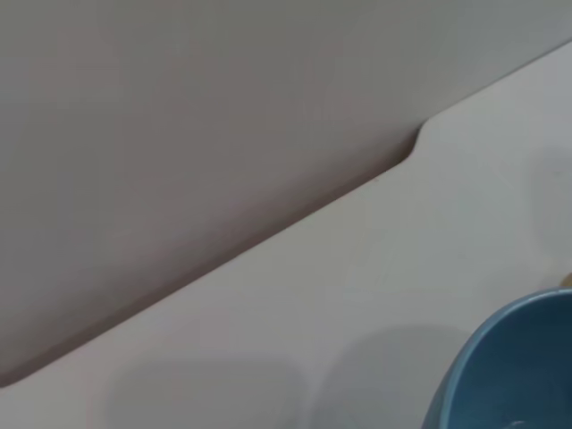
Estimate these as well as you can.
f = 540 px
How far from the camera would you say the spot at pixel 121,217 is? 30.9 cm.
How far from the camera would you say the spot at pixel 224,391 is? 30.7 cm.
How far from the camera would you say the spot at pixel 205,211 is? 35.3 cm.
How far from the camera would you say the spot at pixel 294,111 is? 34.1 cm.
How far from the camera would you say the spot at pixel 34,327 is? 32.7 cm.
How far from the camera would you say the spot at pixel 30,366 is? 34.8 cm.
